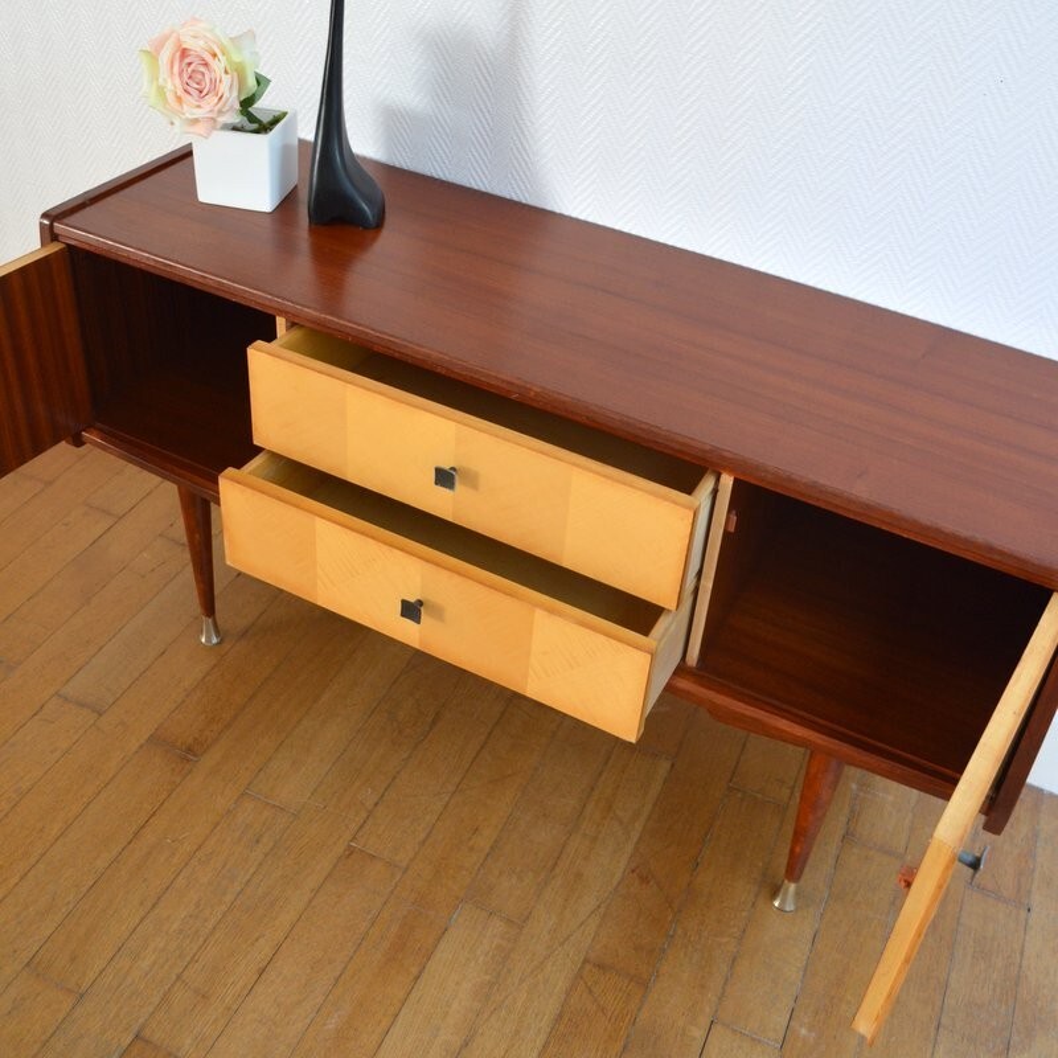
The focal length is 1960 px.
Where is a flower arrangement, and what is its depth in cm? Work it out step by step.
Location: (205, 80)
Endpoints: (144, 49), (282, 119)
Span in pixels = sqrt((282 - 144)^2 + (119 - 49)^2) = 155 px
Real span ≈ 13.0 cm
Depth = focal length * real span / span in pixels = 1960 * 13.0 / 155 = 164.4 cm
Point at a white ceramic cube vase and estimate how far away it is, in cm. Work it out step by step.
Location: (247, 165)
Endpoints: (195, 183), (296, 148)
Span in pixels = sqrt((296 - 195)^2 + (183 - 148)^2) = 107 px
Real span ≈ 9.5 cm
Depth = focal length * real span / span in pixels = 1960 * 9.5 / 107 = 174.0 cm
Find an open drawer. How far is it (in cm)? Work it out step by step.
Location: (451, 591)
Endpoints: (221, 496), (665, 683)
Span in pixels = sqrt((665 - 221)^2 + (683 - 496)^2) = 482 px
Real span ≈ 39.7 cm
Depth = focal length * real span / span in pixels = 1960 * 39.7 / 482 = 161.4 cm
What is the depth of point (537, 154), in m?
1.79
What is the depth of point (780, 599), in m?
1.67
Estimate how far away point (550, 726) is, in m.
1.93
